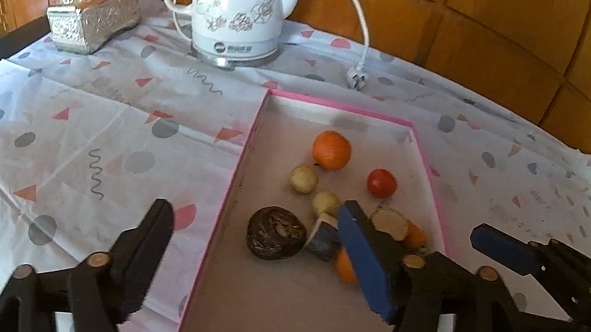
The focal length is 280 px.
the dark brown fruit at pixel [276, 235] breadth	4.3 cm
lens-to-patterned cloth at pixel [49, 154] distance	24.7 cm
